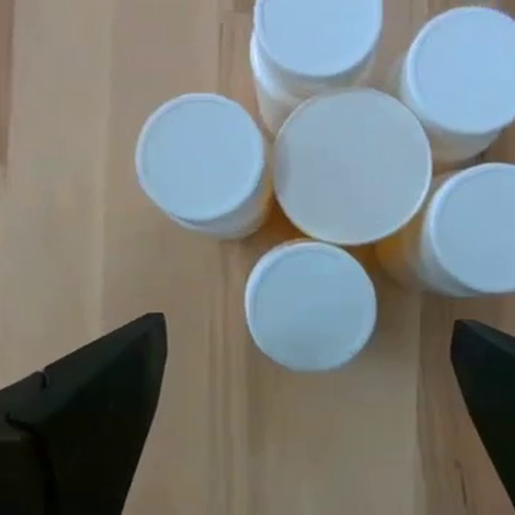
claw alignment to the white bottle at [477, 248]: 4.4 centimeters to the right; 1.6 centimeters up
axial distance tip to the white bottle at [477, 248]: 2.1 centimeters
